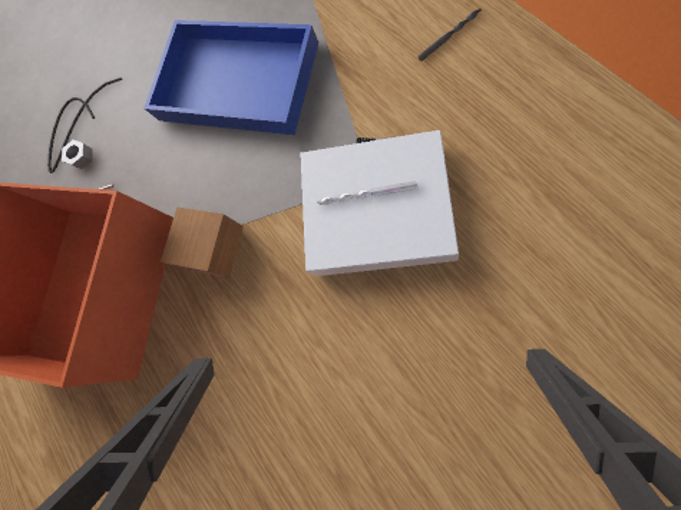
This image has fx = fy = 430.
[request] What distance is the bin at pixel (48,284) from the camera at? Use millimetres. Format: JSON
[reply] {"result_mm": 448}
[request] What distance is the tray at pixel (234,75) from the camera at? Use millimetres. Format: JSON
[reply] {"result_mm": 452}
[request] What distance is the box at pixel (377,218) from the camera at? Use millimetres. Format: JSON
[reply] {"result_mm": 359}
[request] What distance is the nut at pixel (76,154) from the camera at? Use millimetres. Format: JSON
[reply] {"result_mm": 480}
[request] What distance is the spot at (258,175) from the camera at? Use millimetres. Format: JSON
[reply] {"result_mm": 424}
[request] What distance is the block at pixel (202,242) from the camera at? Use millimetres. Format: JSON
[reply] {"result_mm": 377}
